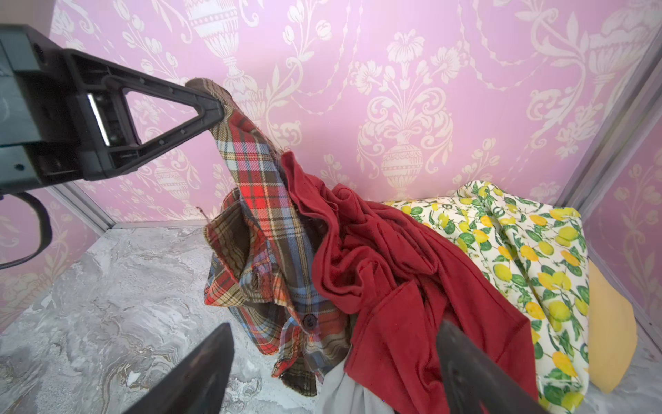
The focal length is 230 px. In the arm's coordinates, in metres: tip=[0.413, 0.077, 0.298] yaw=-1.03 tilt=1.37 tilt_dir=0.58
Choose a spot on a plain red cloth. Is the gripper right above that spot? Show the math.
Plain red cloth: pixel (394, 268)
Spot straight below the gripper: below the picture
Error right in the picture ≈ 0.053 m
Error up in the picture ≈ 0.134 m
Picture right, in the arm's axes = (cos(yaw), sin(yaw)) = (cos(-1.03), sin(-1.03)) = (0.515, -0.857)
Picture up, in the arm's axes = (-sin(yaw), cos(yaw)) = (0.857, 0.515)
Move = error right · picture right + error up · picture up = 0.053 · (0.515, -0.857) + 0.134 · (0.857, 0.515) = (0.142, 0.024) m
Target = tip + move = (0.413, 0.077) + (0.142, 0.024) = (0.555, 0.101) m
Length of the move = √(0.142² + 0.024²) = 0.144 m
Lined up (within 0.02 m)? 0.144 ≥ 0.02, so no
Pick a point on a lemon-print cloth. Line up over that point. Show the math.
Lemon-print cloth: pixel (519, 251)
Spot straight below the gripper: below the picture
Error right in the picture ≈ 0.239 m
Error up in the picture ≈ 0.173 m
Picture right, in the arm's axes = (cos(yaw), sin(yaw)) = (cos(-1.03), sin(-1.03)) = (0.515, -0.857)
Picture up, in the arm's axes = (-sin(yaw), cos(yaw)) = (0.857, 0.515)
Move = error right · picture right + error up · picture up = 0.239 · (0.515, -0.857) + 0.173 · (0.857, 0.515) = (0.271, -0.116) m
Target = tip + move = (0.413, 0.077) + (0.271, -0.116) = (0.684, -0.039) m
Length of the move = √(0.271² + (-0.116)²) = 0.295 m
Already lined up (within 0.02 m)? 0.295 ≥ 0.02, so no
